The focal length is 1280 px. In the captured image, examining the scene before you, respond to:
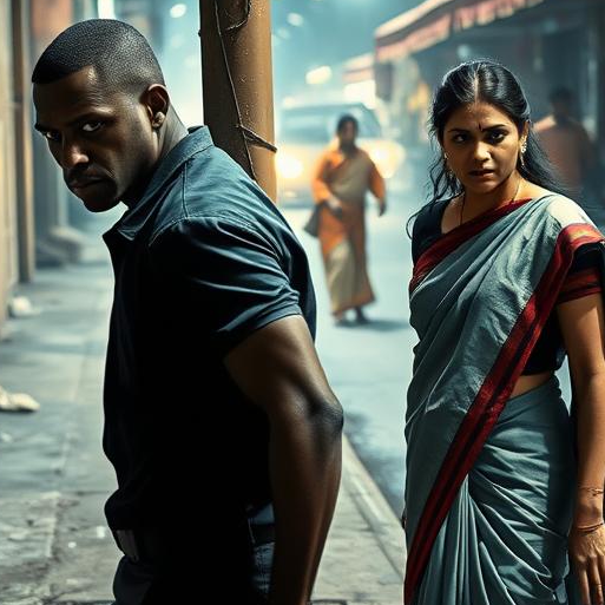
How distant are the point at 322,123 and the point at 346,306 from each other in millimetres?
14386

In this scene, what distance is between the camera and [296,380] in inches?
77.0

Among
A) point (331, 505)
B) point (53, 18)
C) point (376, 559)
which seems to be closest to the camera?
point (331, 505)

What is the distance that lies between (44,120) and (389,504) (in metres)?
4.59

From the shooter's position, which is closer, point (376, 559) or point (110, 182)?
point (110, 182)

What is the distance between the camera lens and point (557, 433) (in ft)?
10.5

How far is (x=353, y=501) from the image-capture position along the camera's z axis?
642 cm

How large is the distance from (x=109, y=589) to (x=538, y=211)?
8.65ft

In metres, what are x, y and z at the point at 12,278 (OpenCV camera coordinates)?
(-3.10, -0.25, 13.55)

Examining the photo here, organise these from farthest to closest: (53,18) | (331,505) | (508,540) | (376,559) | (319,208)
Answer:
(53,18) → (319,208) → (376,559) → (508,540) → (331,505)

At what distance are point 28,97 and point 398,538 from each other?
443 inches

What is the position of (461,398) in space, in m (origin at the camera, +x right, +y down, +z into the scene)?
(0.38, 0.23, 3.13)

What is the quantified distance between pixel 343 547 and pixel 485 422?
2674 millimetres

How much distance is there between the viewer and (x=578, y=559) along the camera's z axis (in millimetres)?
3154

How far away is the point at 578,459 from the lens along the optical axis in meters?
3.20

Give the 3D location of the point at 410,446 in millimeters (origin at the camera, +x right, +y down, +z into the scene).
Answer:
(269, 357, 3273)

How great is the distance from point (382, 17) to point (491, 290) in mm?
45982

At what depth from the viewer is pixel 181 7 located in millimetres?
65495

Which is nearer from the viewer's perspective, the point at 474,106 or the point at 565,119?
the point at 474,106

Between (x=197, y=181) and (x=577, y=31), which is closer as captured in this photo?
(x=197, y=181)

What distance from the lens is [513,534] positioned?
3098 mm

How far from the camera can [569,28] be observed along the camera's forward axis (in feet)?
75.4

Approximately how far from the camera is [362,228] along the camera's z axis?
1186cm
